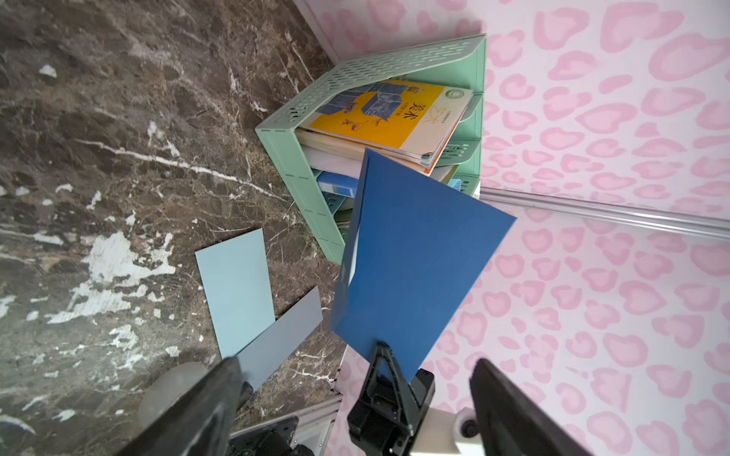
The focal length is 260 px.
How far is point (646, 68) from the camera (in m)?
0.352
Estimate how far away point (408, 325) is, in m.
0.240
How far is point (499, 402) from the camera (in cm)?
7.9
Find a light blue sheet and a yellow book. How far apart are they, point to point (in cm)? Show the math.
Light blue sheet: at (232, 263), depth ≈ 41.9 cm
Yellow book: at (401, 117), depth ≈ 39.8 cm
Offset in the image plane ≈ 34.9 cm
Depth offset = 41.9 − 39.8 = 2.1 cm
Total distance = √(offset in the image plane² + depth offset²) = √(34.9² + 2.1²) = 35.0 cm
